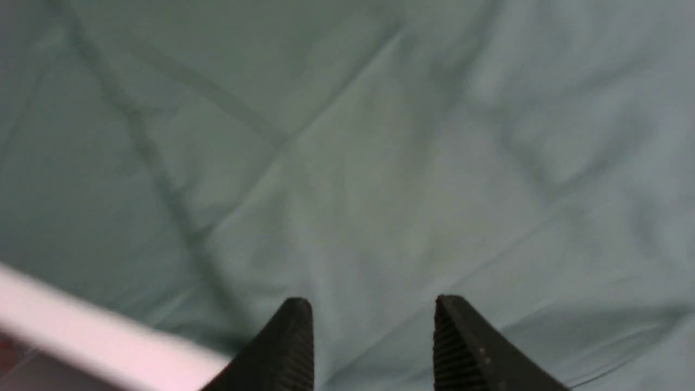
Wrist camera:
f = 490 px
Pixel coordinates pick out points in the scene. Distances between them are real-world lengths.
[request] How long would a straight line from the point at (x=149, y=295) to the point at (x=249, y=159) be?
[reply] 0.099 m
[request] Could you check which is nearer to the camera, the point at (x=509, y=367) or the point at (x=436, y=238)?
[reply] the point at (x=509, y=367)
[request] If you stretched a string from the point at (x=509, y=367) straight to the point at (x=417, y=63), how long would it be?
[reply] 0.239 m
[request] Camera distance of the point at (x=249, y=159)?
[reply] 0.291 m
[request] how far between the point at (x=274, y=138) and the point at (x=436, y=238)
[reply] 0.112 m
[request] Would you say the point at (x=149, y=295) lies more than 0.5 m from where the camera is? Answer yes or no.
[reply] no
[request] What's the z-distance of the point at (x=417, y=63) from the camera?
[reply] 0.294 m
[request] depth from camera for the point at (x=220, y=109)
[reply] 0.294 m
